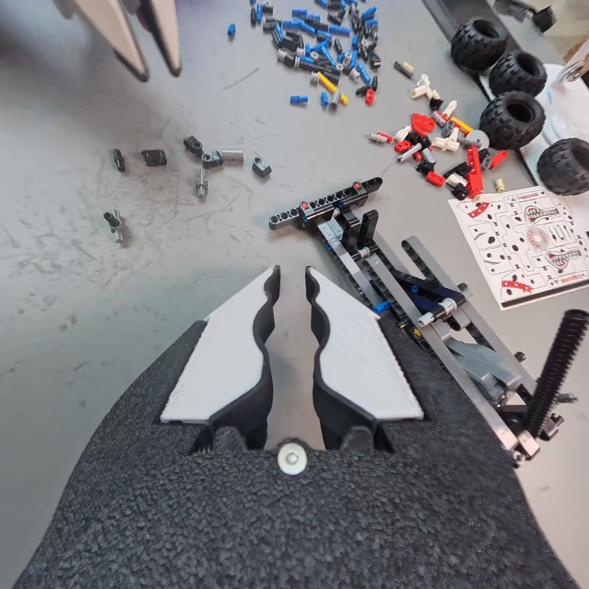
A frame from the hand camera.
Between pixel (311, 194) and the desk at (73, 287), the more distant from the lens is pixel (311, 194).
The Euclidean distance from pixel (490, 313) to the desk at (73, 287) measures 29.7 centimeters.
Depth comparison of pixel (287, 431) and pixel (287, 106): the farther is pixel (287, 106).
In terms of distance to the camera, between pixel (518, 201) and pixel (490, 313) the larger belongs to pixel (518, 201).
